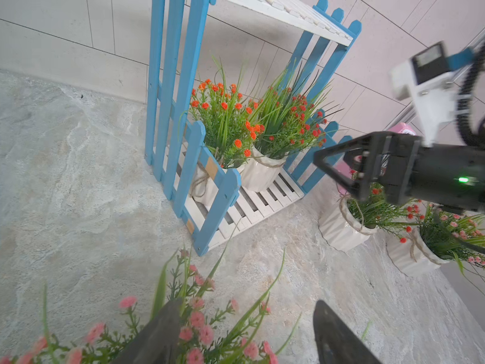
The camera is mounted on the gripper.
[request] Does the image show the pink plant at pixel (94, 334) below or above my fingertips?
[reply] Below.
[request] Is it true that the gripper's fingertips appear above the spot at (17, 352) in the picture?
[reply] Yes.
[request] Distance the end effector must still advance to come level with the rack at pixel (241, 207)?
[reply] 10.4 inches.
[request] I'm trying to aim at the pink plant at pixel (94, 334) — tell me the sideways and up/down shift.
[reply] 3.6 inches to the left; 1.5 inches down.
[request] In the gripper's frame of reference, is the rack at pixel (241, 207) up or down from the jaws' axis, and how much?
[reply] 4.5 inches down.
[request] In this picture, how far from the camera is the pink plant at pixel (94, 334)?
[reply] 4.7 inches.
